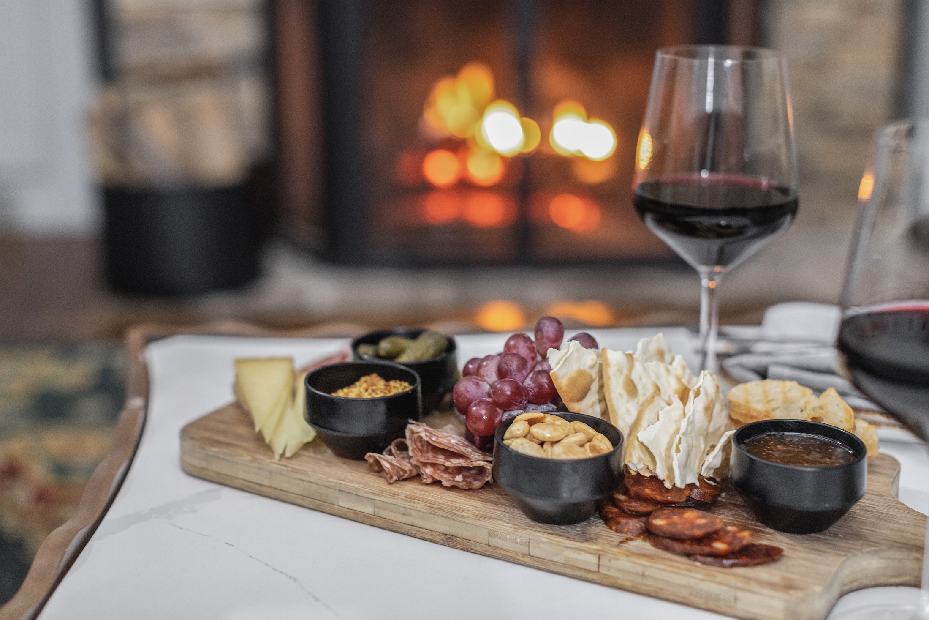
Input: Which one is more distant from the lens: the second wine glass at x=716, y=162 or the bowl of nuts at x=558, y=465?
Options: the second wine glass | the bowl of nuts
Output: the second wine glass
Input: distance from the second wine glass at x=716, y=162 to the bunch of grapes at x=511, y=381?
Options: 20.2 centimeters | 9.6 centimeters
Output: 20.2 centimeters
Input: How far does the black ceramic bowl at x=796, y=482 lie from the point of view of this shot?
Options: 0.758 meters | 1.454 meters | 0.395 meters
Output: 0.758 meters
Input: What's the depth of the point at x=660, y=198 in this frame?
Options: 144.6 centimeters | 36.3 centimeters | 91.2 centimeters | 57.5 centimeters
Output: 91.2 centimeters
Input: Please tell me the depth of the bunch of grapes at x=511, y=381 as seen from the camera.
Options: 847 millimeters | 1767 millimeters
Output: 847 millimeters
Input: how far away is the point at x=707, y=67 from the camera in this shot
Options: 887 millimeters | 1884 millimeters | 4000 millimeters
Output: 887 millimeters
